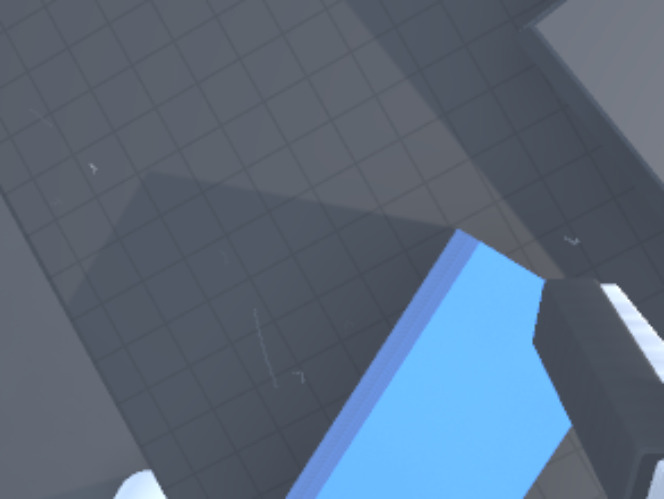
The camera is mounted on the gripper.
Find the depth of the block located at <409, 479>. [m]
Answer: ~0.210 metres
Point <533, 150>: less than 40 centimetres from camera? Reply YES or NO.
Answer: YES
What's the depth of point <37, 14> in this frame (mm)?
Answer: ~232 millimetres
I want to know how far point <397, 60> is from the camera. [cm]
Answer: ~23.4 centimetres
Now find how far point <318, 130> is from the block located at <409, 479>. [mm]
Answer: ~85 millimetres
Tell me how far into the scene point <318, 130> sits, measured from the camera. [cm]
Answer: ~23.6 centimetres
